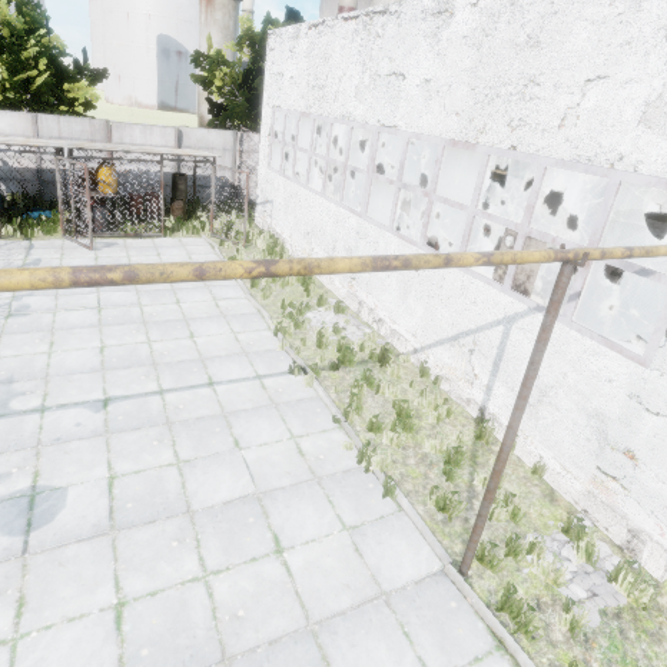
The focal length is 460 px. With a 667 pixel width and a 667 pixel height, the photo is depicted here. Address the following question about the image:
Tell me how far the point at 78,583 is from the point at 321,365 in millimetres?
6155

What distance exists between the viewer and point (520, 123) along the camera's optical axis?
306 inches

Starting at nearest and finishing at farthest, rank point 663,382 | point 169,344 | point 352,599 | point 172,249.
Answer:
1. point 352,599
2. point 663,382
3. point 169,344
4. point 172,249

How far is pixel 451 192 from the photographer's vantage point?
16410mm

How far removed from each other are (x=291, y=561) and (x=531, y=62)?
28.0 ft

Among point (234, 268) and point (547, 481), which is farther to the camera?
point (547, 481)

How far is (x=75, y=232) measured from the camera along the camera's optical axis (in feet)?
52.0

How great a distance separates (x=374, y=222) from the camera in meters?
12.2

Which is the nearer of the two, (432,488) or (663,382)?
(663,382)

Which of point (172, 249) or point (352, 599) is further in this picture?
point (172, 249)

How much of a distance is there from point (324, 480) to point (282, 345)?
13.1ft

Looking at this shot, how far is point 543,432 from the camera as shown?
8318mm

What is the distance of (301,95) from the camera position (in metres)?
15.2

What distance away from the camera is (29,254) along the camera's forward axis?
14147mm

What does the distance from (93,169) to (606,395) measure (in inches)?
700

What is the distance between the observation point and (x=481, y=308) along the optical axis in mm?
9167

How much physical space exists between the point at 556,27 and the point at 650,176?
2.92 m

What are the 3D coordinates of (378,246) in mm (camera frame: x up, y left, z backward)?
(2351, -1174, -12083)

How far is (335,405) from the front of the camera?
30.2 ft

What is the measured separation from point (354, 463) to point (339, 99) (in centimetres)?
1034

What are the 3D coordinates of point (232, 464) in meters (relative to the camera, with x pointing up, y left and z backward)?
(-2.06, 1.64, -7.56)

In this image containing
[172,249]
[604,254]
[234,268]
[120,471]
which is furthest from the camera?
[172,249]

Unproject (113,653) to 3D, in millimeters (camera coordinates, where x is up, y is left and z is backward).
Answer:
(-3334, 2332, -5115)
